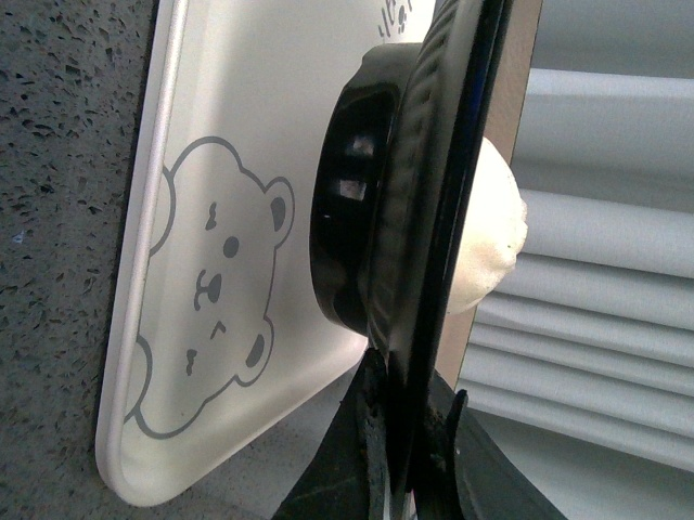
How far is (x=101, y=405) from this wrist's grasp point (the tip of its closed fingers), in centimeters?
8.1

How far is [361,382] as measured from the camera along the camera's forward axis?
8.3cm

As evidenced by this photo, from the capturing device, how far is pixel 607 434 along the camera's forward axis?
353 mm

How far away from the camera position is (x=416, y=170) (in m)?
0.073

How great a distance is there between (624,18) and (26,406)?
1.580 feet

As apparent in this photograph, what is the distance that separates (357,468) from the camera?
0.064 metres

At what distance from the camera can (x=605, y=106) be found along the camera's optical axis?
0.341 meters

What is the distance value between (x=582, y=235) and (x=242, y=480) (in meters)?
0.303

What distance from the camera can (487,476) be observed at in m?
0.063

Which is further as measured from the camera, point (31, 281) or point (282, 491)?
point (282, 491)

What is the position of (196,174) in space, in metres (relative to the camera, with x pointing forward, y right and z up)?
(0.143, -0.050, 0.030)

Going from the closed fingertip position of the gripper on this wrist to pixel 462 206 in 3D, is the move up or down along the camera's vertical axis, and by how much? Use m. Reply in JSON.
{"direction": "up", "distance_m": 0.031}

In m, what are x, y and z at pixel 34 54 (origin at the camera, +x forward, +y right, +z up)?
(0.092, -0.068, 0.046)

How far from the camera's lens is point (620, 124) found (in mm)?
343

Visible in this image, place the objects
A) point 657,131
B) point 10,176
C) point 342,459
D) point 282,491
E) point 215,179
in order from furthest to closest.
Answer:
1. point 657,131
2. point 282,491
3. point 215,179
4. point 10,176
5. point 342,459

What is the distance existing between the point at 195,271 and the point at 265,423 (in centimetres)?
9.6

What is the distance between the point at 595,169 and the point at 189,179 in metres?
0.355

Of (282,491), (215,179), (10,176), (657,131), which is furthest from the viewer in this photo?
(657,131)

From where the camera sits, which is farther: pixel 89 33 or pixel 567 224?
pixel 567 224

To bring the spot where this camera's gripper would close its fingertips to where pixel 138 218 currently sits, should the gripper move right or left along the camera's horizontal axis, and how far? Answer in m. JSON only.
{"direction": "left", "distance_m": 0.063}

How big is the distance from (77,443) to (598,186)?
40.8 cm

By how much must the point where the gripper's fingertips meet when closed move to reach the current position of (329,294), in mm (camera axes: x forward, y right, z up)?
(22, -13, 14)

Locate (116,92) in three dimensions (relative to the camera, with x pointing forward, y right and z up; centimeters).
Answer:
(11.2, -6.1, 4.5)

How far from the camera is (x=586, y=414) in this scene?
0.359 meters

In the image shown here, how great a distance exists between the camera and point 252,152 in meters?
0.170

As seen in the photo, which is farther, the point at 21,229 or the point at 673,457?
the point at 673,457

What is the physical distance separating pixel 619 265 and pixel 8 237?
37.6 centimetres
